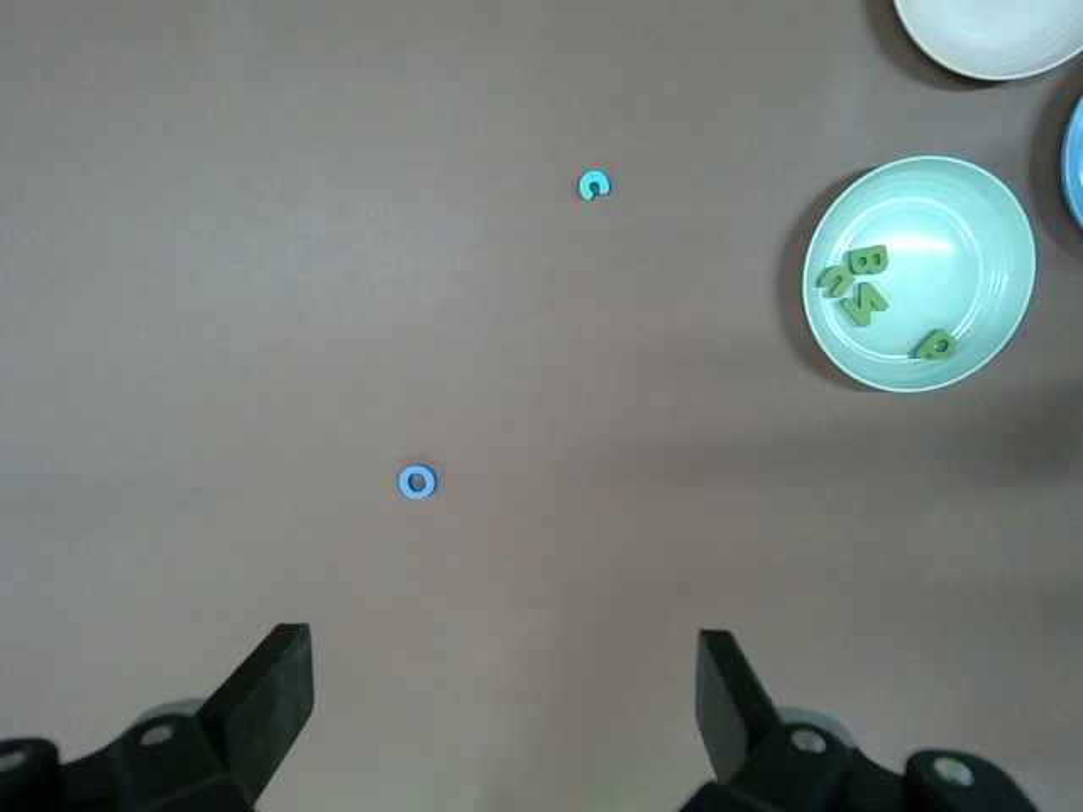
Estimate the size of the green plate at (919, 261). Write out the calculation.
Physical size ≈ 19.8 cm
Opposite edges: (832, 360), (1006, 187)
Size in pixels = sqrt((1006 - 832)^2 + (360 - 187)^2) = 245 px
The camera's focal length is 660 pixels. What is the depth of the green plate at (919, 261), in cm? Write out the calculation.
Depth = focal length * physical size / size in pixels = 660 * 19.8 / 245 = 53.3 cm
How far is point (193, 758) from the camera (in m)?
0.104
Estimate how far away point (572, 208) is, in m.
0.572
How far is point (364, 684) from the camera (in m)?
0.655
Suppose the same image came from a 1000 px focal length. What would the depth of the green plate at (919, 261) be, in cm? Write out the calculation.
Depth = focal length * physical size / size in pixels = 1000 * 19.8 / 245 = 80.8 cm
